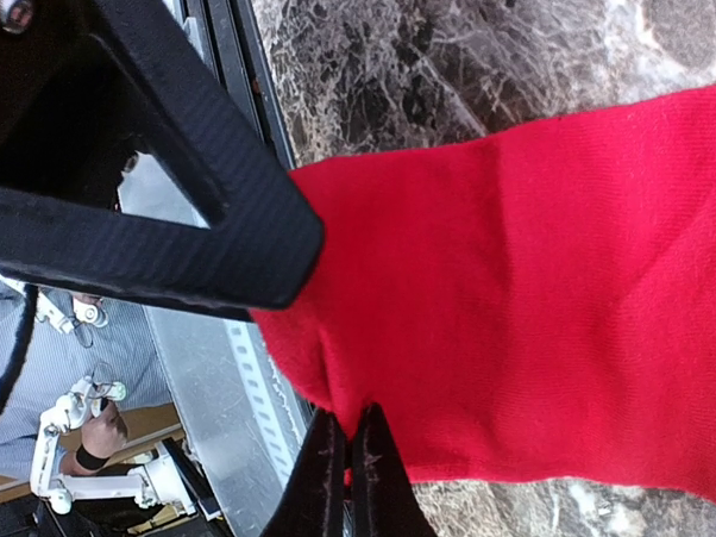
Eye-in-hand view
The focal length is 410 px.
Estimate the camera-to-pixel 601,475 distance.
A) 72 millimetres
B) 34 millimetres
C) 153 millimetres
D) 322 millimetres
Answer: A
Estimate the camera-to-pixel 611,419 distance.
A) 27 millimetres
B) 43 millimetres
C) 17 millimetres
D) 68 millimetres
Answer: D
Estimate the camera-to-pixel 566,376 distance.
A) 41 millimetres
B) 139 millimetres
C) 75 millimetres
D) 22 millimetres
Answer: C
